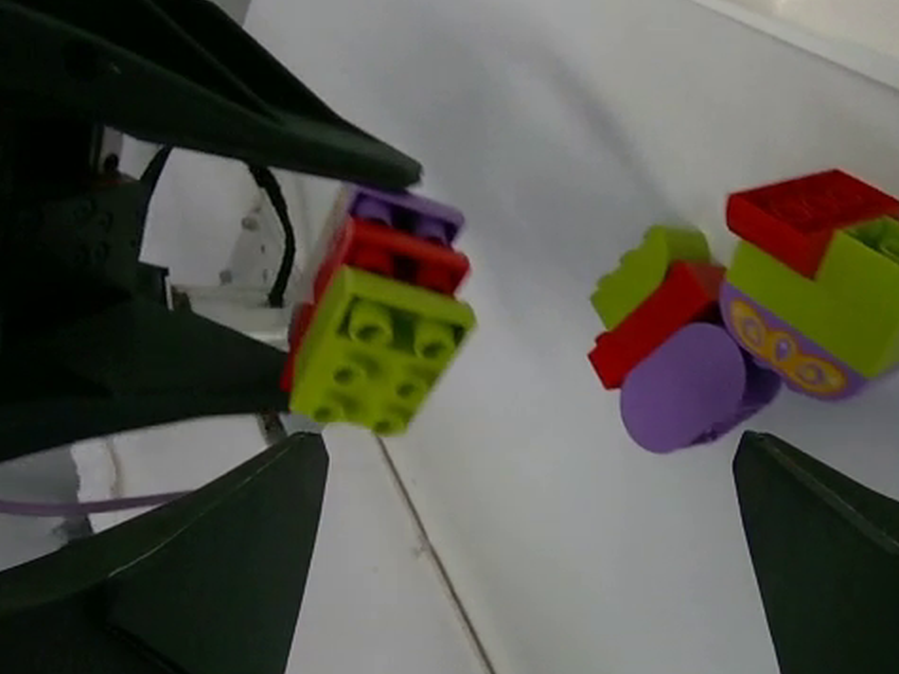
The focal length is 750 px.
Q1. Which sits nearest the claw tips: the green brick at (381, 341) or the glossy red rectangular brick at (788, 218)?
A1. the green brick

